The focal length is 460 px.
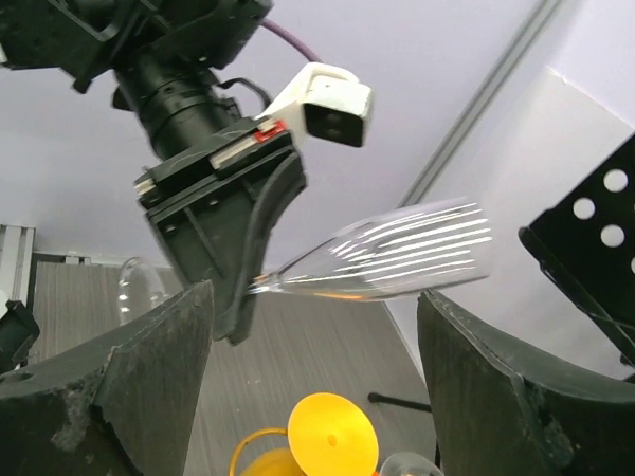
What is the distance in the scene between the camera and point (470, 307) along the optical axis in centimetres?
89.9

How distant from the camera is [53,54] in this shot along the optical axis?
29.0cm

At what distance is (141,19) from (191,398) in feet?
0.86

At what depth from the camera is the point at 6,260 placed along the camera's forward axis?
0.72m

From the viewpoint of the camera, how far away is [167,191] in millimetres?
271

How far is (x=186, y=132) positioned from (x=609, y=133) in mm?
708

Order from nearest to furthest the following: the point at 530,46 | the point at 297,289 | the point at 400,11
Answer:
the point at 297,289, the point at 400,11, the point at 530,46

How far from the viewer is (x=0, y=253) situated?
0.73 meters

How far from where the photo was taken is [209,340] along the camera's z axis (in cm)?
14.1

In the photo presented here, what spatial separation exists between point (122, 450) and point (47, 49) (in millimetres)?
294

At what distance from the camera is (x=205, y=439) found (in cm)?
65.2

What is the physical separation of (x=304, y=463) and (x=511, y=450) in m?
0.28

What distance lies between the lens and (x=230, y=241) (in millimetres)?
273

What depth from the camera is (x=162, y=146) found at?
29.3 cm

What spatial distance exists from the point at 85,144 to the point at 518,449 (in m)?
0.79

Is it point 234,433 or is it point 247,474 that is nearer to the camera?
point 247,474

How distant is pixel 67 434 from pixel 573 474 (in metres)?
0.07

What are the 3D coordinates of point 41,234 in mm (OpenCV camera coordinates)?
(-488, -7, 809)

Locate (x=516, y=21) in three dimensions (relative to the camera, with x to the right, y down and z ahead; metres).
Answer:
(0.360, -0.391, 0.820)

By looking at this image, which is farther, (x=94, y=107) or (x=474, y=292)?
(x=474, y=292)

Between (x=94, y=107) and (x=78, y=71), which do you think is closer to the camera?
(x=78, y=71)

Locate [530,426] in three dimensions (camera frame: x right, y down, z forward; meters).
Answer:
(0.032, 0.029, 0.068)

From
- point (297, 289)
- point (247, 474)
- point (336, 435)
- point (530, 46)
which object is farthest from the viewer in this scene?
point (530, 46)
